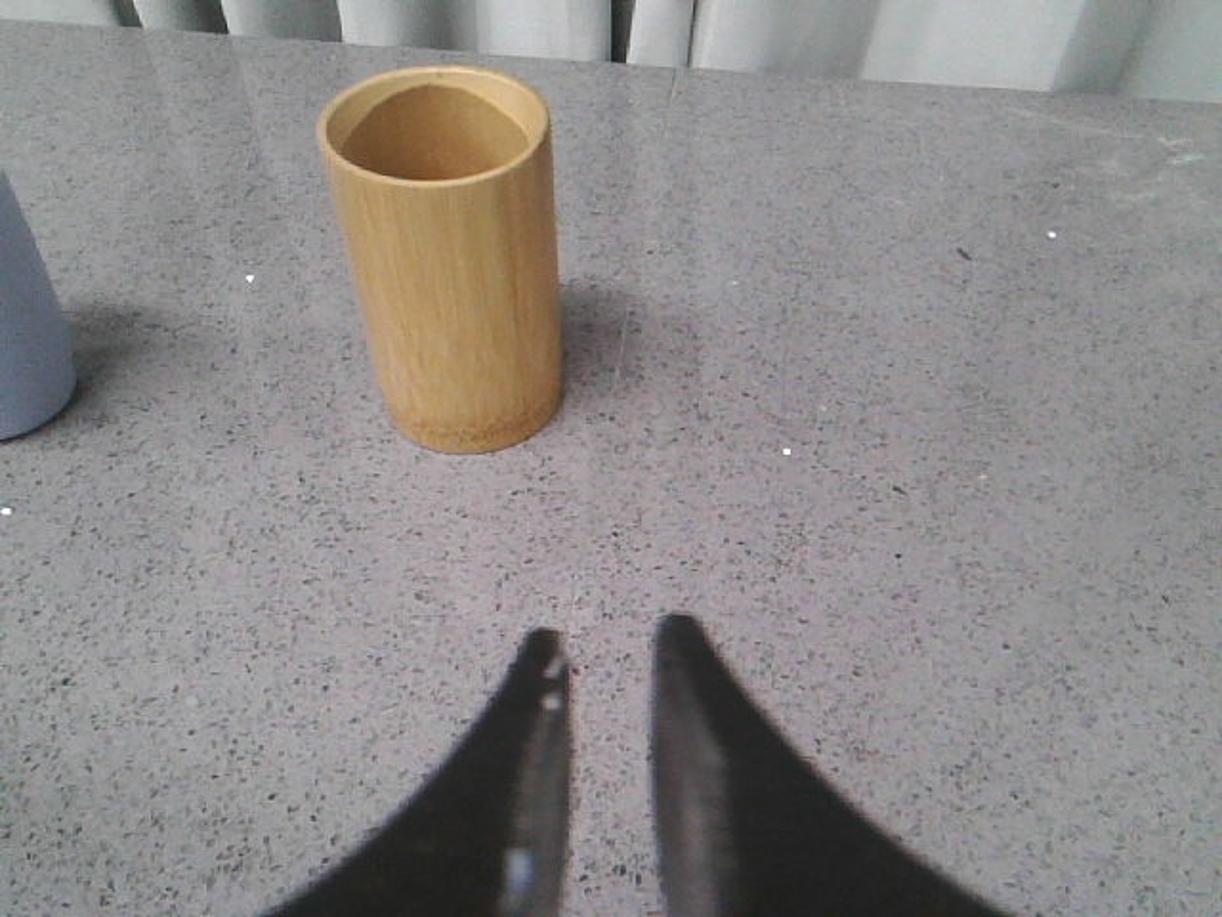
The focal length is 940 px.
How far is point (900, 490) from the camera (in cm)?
38.2
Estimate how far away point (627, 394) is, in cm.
41.8
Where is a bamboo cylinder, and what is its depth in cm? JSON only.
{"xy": [434, 151], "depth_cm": 36.8}
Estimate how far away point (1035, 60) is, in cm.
60.8
